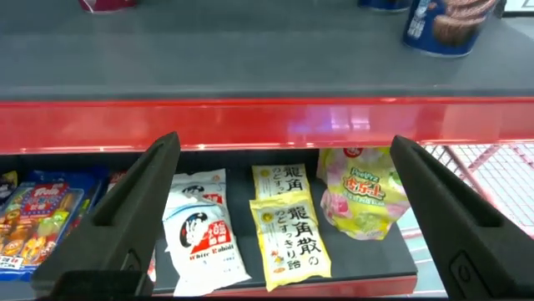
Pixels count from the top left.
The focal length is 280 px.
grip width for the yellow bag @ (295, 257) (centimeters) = 10.5
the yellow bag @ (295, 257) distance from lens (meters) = 0.447
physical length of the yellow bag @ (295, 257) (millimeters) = 158
